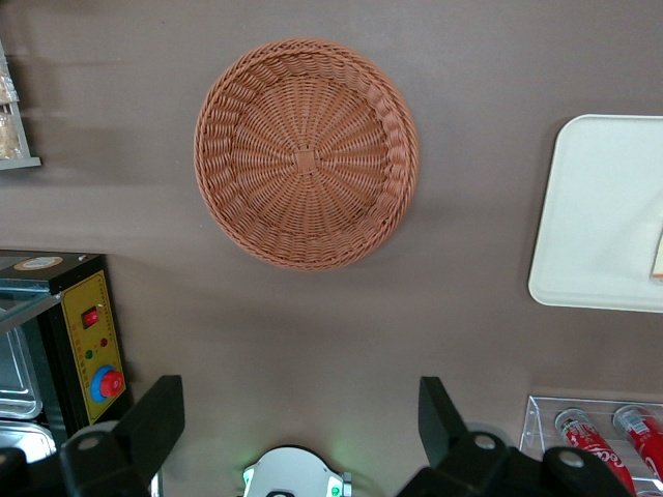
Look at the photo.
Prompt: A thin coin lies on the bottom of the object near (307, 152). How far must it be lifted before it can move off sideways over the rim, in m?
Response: 0.047

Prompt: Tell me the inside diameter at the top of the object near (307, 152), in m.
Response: 0.275

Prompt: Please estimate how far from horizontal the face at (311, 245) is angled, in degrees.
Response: 53

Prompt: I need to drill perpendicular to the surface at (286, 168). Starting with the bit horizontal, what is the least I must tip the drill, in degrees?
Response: 89

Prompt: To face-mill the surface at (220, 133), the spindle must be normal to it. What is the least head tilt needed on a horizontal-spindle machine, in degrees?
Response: 32

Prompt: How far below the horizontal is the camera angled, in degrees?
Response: 71

